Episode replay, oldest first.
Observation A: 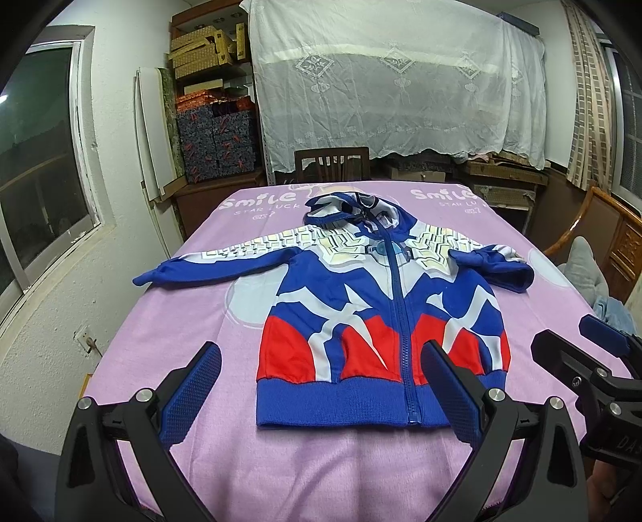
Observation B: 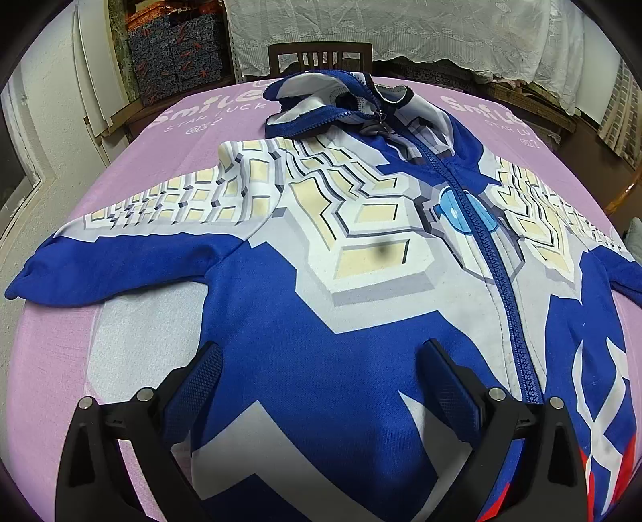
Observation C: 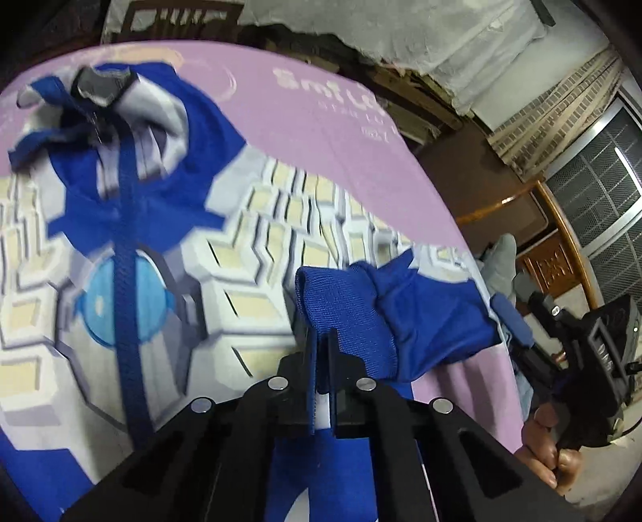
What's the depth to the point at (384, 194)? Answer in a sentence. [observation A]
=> The distance between the lens and the point at (384, 194) is 28.1 inches.
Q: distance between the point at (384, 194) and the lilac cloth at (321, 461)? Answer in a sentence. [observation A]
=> As the crow flies, the point at (384, 194) to the lilac cloth at (321, 461) is 27.7 inches.
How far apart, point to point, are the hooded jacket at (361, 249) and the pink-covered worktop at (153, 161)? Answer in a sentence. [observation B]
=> A straight line from the hooded jacket at (361, 249) to the pink-covered worktop at (153, 161) would be 12.0 inches long.
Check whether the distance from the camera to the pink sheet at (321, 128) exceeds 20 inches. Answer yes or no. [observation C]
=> No.
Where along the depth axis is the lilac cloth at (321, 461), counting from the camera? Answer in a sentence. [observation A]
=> The distance between the lens and the lilac cloth at (321, 461) is 6.8 inches.
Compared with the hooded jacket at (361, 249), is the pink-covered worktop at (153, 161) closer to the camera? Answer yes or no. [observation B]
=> No.
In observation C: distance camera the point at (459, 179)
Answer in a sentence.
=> From the lens, the point at (459, 179) is about 48.2 inches away.
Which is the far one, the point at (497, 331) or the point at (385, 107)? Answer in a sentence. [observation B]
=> Between the point at (497, 331) and the point at (385, 107), the greater distance from the camera belongs to the point at (385, 107).
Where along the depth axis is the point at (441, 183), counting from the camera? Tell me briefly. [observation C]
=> The depth of the point at (441, 183) is 52.2 inches.
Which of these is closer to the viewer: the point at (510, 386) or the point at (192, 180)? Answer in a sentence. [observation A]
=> Between the point at (510, 386) and the point at (192, 180), the one more in the foreground is the point at (510, 386).
